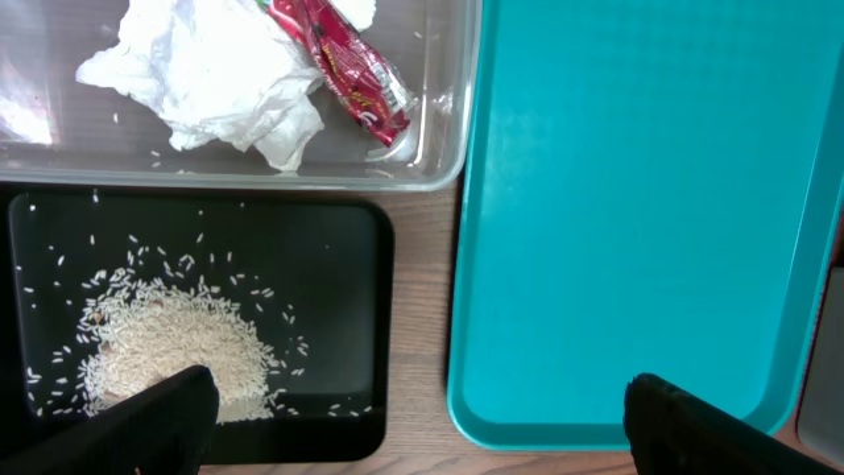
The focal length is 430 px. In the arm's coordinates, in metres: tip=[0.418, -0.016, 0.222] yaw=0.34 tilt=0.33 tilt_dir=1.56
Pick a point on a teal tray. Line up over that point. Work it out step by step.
Teal tray: at (654, 172)
Where the gripper would land: (386, 241)
Gap right in the image ~ 0.206 m
Gap up in the image ~ 0.052 m
Image right, in the arm's axes = (cos(yaw), sin(yaw)) = (cos(0.34), sin(0.34)) = (0.943, 0.333)
Image up, in the arm's axes = (-sin(yaw), cos(yaw)) = (-0.333, 0.943)
Move = gap right * image right + gap up * image up = 0.206 * (0.943, 0.333) + 0.052 * (-0.333, 0.943) = (0.177, 0.118) m
Goal = tip + move = (0.418, -0.016) + (0.177, 0.118) = (0.595, 0.102) m
Distance to move = sqrt(0.177**2 + 0.118**2) = 0.213 m
Already lined up (within 0.02 m)? 0.213 >= 0.02, so no
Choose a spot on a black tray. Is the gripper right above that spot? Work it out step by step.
Black tray: at (314, 246)
Where the gripper would land: (386, 241)
Gap right in the image ~ -0.052 m
Gap up in the image ~ -0.003 m
Image right, in the arm's axes = (cos(yaw), sin(yaw)) = (cos(0.34), sin(0.34)) = (0.943, 0.333)
Image up, in the arm's axes = (-sin(yaw), cos(yaw)) = (-0.333, 0.943)
Move = gap right * image right + gap up * image up = -0.052 * (0.943, 0.333) + (-0.003) * (-0.333, 0.943) = (-0.048, -0.020) m
Goal = tip + move = (0.418, -0.016) + (-0.048, -0.020) = (0.370, -0.036) m
Distance to move = sqrt((-0.048)**2 + (-0.020)**2) = 0.052 m
Lined up (within 0.02 m)? 0.052 >= 0.02, so no
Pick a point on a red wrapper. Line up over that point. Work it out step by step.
Red wrapper: at (376, 98)
Where the gripper would land: (386, 241)
Gap right in the image ~ -0.007 m
Gap up in the image ~ 0.095 m
Image right, in the arm's axes = (cos(yaw), sin(yaw)) = (cos(0.34), sin(0.34)) = (0.943, 0.333)
Image up, in the arm's axes = (-sin(yaw), cos(yaw)) = (-0.333, 0.943)
Move = gap right * image right + gap up * image up = -0.007 * (0.943, 0.333) + 0.095 * (-0.333, 0.943) = (-0.038, 0.087) m
Goal = tip + move = (0.418, -0.016) + (-0.038, 0.087) = (0.380, 0.071) m
Distance to move = sqrt((-0.038)**2 + 0.087**2) = 0.095 m
Already lined up (within 0.02 m)? 0.095 >= 0.02, so no
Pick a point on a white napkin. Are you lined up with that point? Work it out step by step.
White napkin: at (206, 61)
Where the gripper would land: (386, 241)
Gap right in the image ~ -0.102 m
Gap up in the image ~ 0.111 m
Image right, in the arm's axes = (cos(yaw), sin(yaw)) = (cos(0.34), sin(0.34)) = (0.943, 0.333)
Image up, in the arm's axes = (-sin(yaw), cos(yaw)) = (-0.333, 0.943)
Move = gap right * image right + gap up * image up = -0.102 * (0.943, 0.333) + 0.111 * (-0.333, 0.943) = (-0.133, 0.071) m
Goal = tip + move = (0.418, -0.016) + (-0.133, 0.071) = (0.285, 0.055) m
Distance to move = sqrt((-0.133)**2 + 0.071**2) = 0.151 m
Lined up (within 0.02 m)? 0.151 >= 0.02, so no
